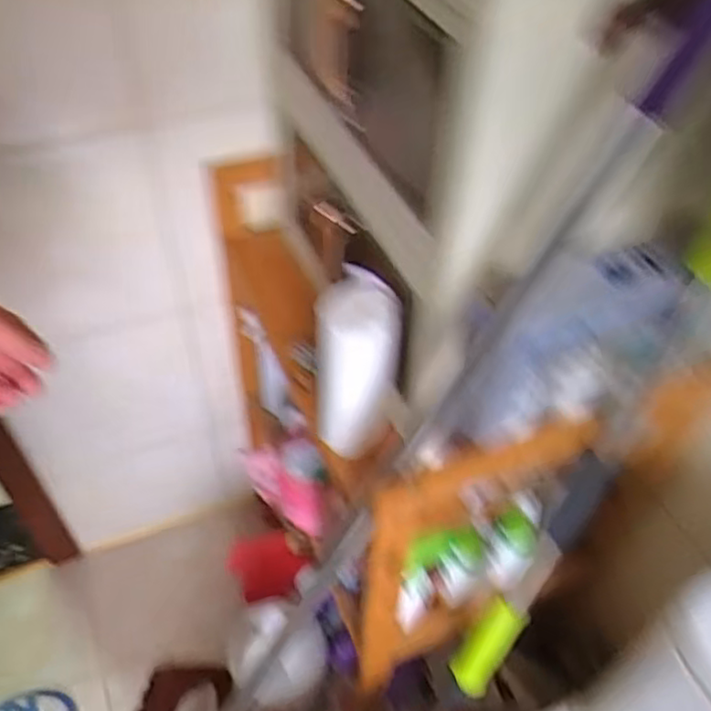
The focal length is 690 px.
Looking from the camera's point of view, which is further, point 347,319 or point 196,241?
point 196,241

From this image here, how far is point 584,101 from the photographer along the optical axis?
45.1 cm

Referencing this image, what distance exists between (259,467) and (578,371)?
0.867 metres

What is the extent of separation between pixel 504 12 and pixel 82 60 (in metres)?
0.953

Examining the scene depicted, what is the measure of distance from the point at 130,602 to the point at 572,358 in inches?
42.89

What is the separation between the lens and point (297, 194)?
35.94 inches

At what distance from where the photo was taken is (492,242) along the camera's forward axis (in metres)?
0.505

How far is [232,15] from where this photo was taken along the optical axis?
804 millimetres

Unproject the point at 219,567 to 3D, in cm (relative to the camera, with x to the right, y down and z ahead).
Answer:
(-26.6, 41.4, 134.7)

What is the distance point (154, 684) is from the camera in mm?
1213

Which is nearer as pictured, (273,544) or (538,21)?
(538,21)

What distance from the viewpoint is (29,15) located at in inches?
41.70

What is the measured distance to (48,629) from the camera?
1306 millimetres

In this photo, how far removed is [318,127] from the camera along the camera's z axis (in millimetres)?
865

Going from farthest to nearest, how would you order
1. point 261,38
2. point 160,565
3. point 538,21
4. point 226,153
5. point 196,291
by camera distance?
point 160,565, point 196,291, point 226,153, point 261,38, point 538,21

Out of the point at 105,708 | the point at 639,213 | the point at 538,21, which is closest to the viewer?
the point at 538,21

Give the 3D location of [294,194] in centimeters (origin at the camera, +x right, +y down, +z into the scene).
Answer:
(-8.1, -21.4, 91.3)

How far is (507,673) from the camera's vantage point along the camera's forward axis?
1.112 m

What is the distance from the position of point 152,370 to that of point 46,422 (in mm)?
210

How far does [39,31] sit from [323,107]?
1.766 feet

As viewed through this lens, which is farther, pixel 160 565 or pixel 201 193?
pixel 160 565

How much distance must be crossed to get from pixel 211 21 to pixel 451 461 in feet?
1.958

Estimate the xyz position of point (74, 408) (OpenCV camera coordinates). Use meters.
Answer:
(-0.471, 0.090, 1.153)
